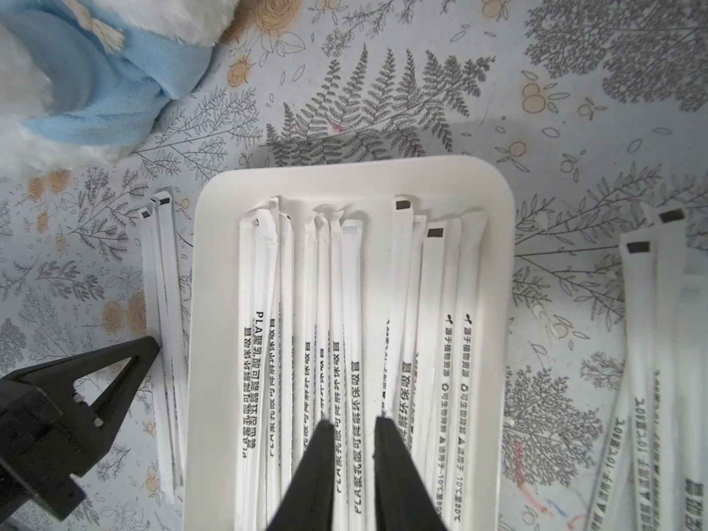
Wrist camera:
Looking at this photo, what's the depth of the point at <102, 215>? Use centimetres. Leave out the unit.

28.6

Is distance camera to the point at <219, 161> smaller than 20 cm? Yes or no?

no

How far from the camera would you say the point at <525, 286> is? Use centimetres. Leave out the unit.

16.7

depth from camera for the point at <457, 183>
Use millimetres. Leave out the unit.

160

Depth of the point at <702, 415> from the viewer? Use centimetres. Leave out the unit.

14.3

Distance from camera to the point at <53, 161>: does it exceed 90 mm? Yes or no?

yes

